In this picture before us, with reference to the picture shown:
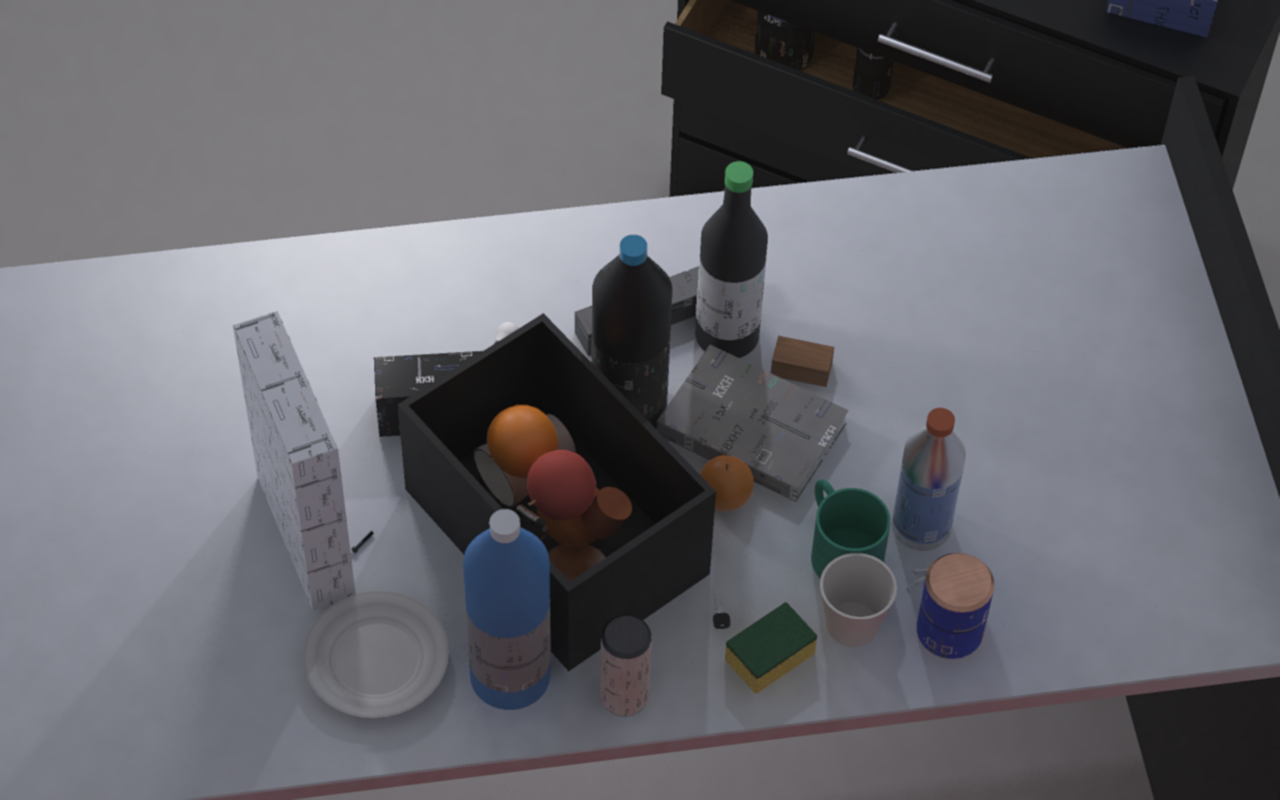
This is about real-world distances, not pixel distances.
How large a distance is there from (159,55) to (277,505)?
5.646ft

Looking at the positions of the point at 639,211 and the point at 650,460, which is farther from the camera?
the point at 639,211

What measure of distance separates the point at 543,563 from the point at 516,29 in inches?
78.04

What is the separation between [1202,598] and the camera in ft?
10.60

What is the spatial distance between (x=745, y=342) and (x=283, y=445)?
25.51 inches

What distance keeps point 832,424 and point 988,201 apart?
1.333 feet

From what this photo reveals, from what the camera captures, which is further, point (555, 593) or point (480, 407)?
point (480, 407)

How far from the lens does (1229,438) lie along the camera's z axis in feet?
11.01

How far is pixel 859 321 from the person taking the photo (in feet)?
11.28

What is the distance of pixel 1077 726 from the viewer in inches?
160.05

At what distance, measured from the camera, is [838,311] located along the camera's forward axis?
344.7 cm

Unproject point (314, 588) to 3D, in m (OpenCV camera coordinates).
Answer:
(-0.354, 0.205, 3.165)

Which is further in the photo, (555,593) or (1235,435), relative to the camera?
(1235,435)

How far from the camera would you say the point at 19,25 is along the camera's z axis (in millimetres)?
4765

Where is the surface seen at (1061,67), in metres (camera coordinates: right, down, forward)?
(0.547, -0.431, 3.773)

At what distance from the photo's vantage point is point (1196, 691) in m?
3.73

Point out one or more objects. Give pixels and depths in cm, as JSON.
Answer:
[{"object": "can", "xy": [955, 605], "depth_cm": 309.3}, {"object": "sponge", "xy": [770, 647], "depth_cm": 314.1}]

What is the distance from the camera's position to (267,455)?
123.45 inches
